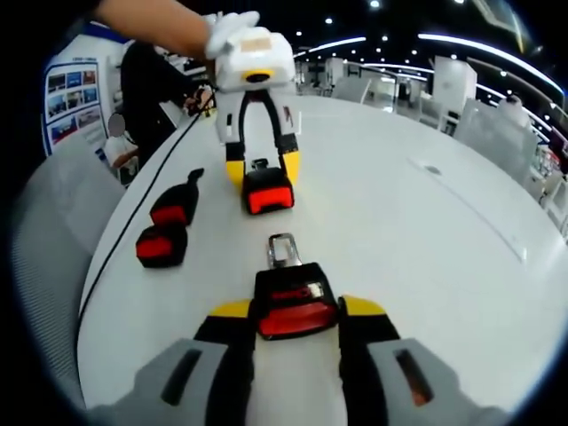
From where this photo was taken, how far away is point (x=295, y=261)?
Around 6 in
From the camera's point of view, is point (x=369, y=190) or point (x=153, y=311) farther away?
Point (x=369, y=190)
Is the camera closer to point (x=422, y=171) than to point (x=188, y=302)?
No
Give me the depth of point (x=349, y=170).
Around 11 in
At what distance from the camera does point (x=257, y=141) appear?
Around 16 in
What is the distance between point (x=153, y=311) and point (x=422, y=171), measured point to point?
Around 17 in
